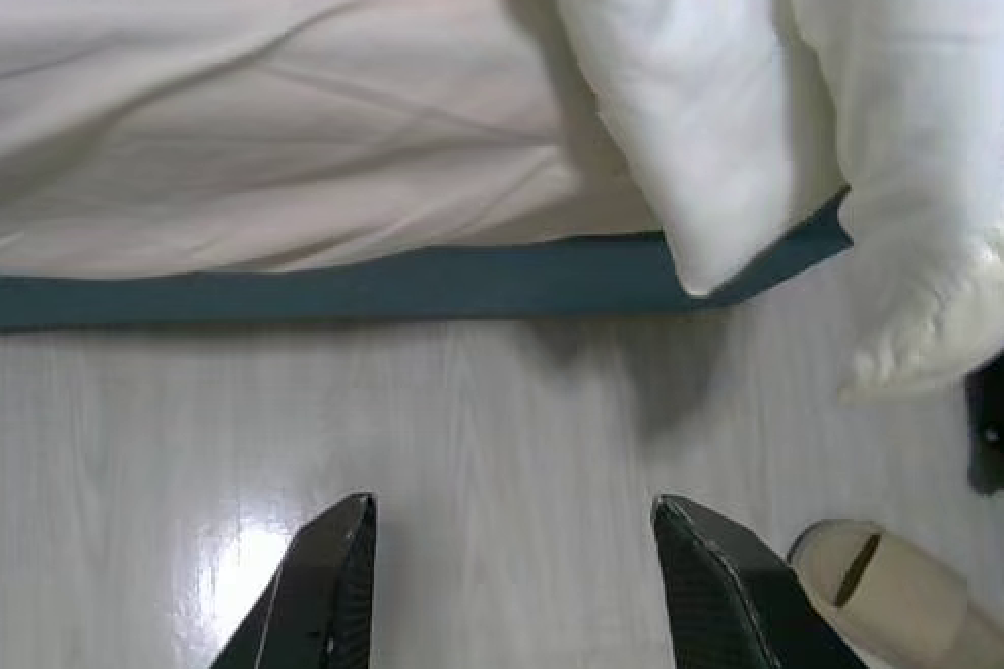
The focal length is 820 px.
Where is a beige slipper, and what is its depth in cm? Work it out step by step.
Location: (883, 592)
Opposite edges: (888, 661), (946, 568)
Apparent size = sqrt((946 - 888)**2 + (661 - 568)**2) = 110 px
True size ~ 10.9 cm
Depth = focal length * true size / apparent size = 820 * 10.9 / 110 = 81.3 cm
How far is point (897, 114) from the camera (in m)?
0.321
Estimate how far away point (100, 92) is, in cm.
36.3
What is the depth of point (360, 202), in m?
0.441
